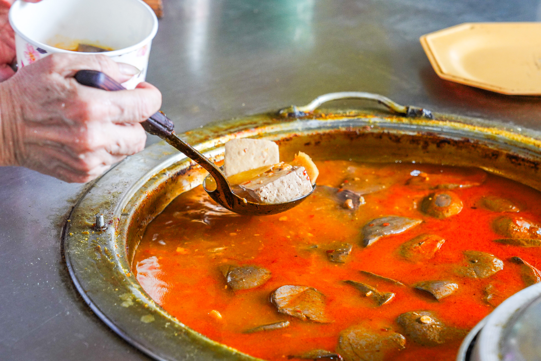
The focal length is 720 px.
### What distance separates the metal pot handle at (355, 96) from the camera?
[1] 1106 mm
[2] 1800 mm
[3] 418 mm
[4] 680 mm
4

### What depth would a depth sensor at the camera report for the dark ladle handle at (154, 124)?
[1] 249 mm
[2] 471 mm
2

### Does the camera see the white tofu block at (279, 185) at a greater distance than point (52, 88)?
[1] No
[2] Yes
2

